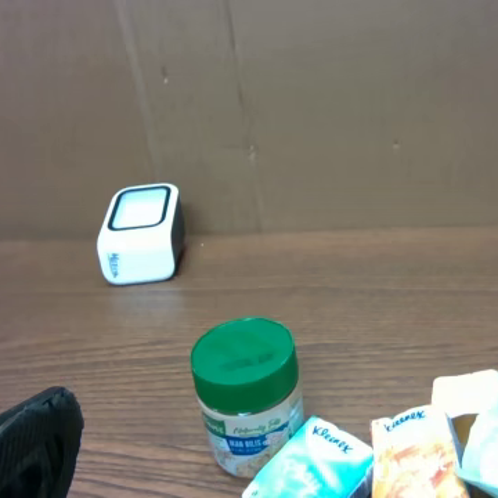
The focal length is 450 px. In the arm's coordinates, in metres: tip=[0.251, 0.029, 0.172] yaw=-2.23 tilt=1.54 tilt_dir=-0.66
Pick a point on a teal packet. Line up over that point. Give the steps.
Teal packet: pixel (323, 462)
Going straight down, the gripper lands: below the image
Error right in the image ≈ -0.002 m
Error up in the image ≈ 0.110 m
Image right, in the arm's axes = (cos(yaw), sin(yaw)) = (cos(-2.23), sin(-2.23)) = (-0.612, -0.790)
Image up, in the arm's axes = (-sin(yaw), cos(yaw)) = (0.790, -0.612)
Move = error right × image right + error up × image up = -0.002 × (-0.612, -0.790) + 0.110 × (0.790, -0.612) = (0.088, -0.066) m
Goal = tip + move = (0.251, 0.029) + (0.088, -0.066) = (0.339, -0.037) m
Length of the move = √(0.088² + (-0.066)²) = 0.110 m
Lined up to begin with (within 0.02 m)? 0.110 ≥ 0.02, so no
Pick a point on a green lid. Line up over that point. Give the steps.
Green lid: pixel (242, 357)
Going straight down, the gripper lands: below the image
Error right in the image ≈ -0.045 m
Error up in the image ≈ 0.143 m
Image right, in the arm's axes = (cos(yaw), sin(yaw)) = (cos(-2.23), sin(-2.23)) = (-0.612, -0.790)
Image up, in the arm's axes = (-sin(yaw), cos(yaw)) = (0.790, -0.612)
Move = error right × image right + error up × image up = -0.045 × (-0.612, -0.790) + 0.143 × (0.790, -0.612) = (0.141, -0.052) m
Goal = tip + move = (0.251, 0.029) + (0.141, -0.052) = (0.392, -0.023) m
Length of the move = √(0.141² + (-0.052)²) = 0.150 m
Lined up to begin with (within 0.02 m)? 0.150 ≥ 0.02, so no
